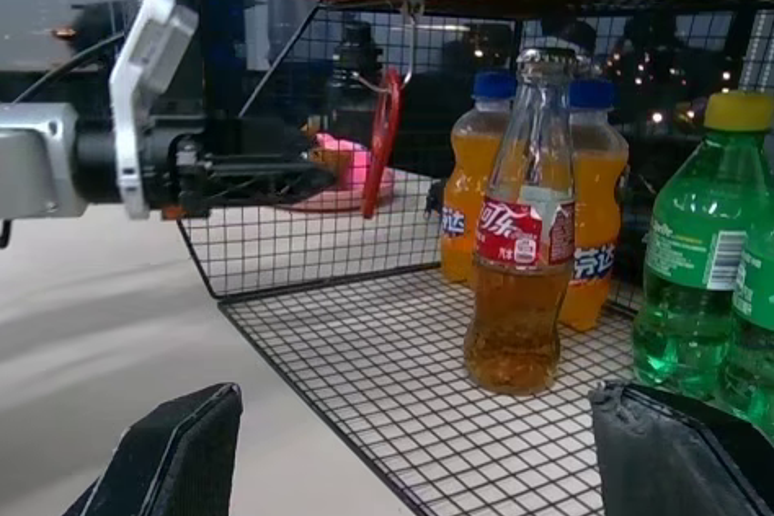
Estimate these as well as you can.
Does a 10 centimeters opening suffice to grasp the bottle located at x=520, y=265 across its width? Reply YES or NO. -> YES
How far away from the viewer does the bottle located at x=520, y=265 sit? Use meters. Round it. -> 0.34 meters
